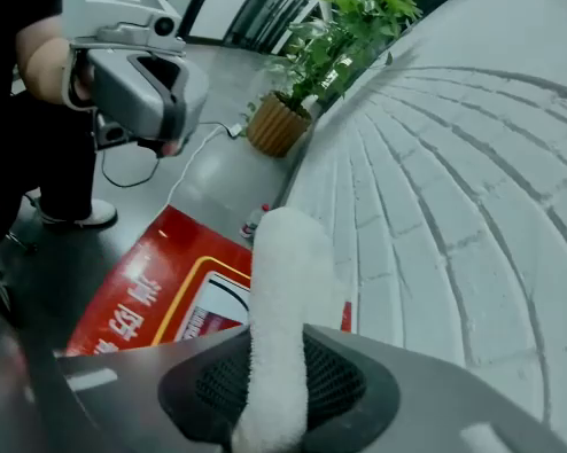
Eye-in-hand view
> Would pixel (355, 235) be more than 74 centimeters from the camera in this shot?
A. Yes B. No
B.
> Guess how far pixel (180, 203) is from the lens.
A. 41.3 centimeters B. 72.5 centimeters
B.
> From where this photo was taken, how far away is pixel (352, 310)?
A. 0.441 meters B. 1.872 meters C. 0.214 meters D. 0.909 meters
C.
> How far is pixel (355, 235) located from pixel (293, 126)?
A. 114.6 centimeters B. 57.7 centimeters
A.
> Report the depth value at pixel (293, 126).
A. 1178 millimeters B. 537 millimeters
A.
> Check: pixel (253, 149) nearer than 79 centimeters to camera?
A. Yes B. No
B.
